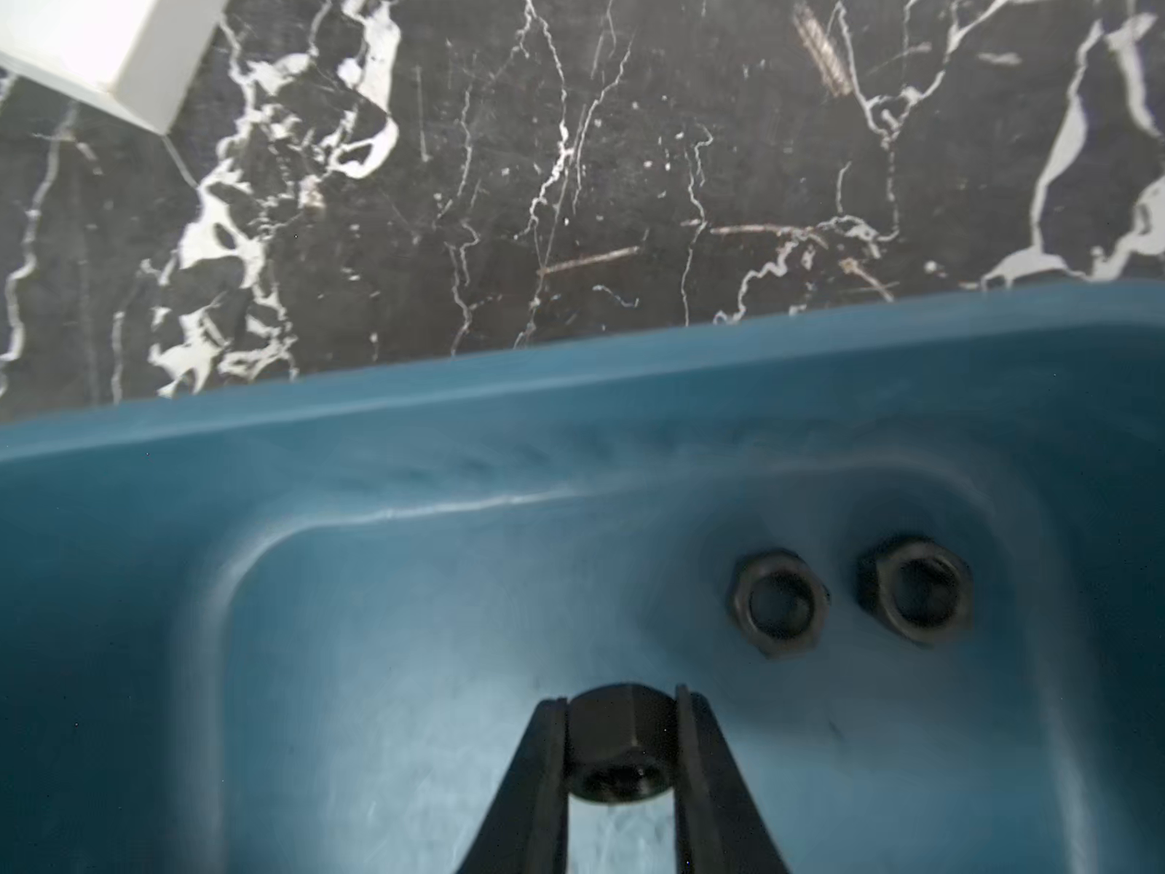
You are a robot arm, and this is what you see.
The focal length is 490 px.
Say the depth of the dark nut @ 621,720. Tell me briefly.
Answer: 3.2 inches, roughly.
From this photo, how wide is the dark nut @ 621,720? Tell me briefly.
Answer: roughly 0.7 inches
